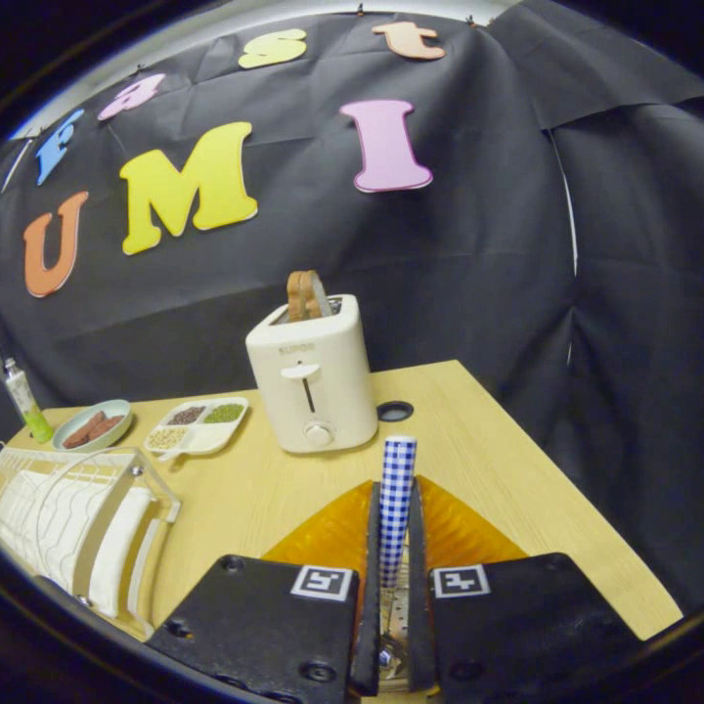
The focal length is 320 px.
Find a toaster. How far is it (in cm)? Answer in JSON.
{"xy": [314, 383], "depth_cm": 30.0}
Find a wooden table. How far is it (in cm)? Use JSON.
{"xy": [505, 460], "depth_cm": 29.5}
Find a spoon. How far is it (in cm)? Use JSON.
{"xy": [396, 499], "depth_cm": 10.9}
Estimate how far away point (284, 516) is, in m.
0.251
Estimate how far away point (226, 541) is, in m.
0.214
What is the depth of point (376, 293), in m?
0.634
